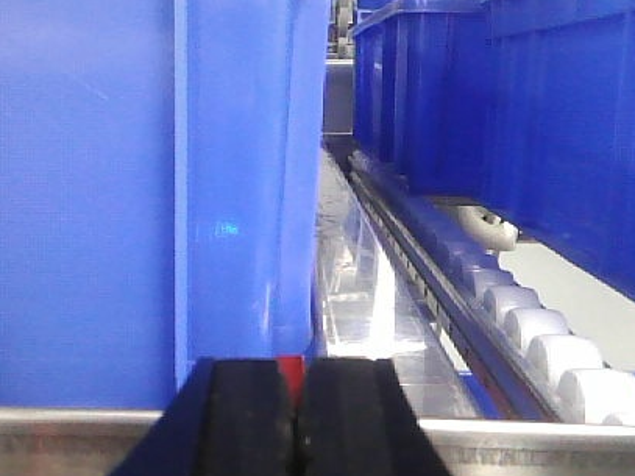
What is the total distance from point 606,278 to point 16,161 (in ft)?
0.987

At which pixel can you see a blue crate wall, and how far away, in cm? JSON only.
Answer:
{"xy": [49, 128], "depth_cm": 18.6}

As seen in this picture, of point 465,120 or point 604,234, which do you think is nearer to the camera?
point 604,234

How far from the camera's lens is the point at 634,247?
350 mm

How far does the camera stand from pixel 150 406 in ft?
0.718

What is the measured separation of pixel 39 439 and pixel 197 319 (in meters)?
0.054

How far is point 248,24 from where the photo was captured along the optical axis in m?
0.196

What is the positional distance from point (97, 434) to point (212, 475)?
0.464 ft

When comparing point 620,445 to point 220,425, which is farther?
point 620,445

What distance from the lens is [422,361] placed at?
31.4 centimetres

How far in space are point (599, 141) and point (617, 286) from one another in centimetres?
7.1

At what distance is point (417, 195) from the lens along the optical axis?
623 mm

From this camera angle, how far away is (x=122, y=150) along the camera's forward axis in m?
0.192

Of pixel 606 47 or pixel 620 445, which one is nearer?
pixel 620 445

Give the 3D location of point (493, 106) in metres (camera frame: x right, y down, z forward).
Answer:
(0.129, -0.097, 0.569)

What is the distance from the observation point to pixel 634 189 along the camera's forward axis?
0.349 m

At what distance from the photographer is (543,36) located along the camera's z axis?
18.59 inches

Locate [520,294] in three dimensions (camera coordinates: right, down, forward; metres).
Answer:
(0.096, 0.027, 0.377)
